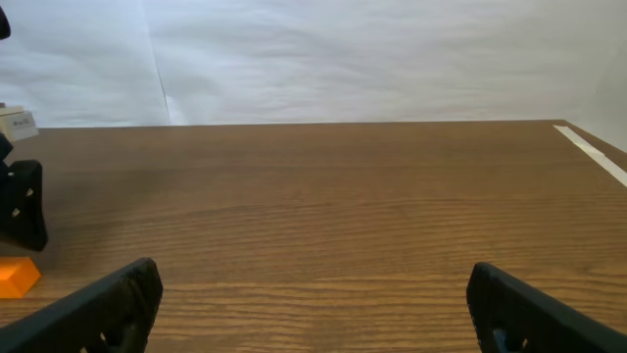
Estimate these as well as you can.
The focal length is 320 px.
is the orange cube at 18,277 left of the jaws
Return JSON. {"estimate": true}
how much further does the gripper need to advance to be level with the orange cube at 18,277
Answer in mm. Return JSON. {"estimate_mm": 136}
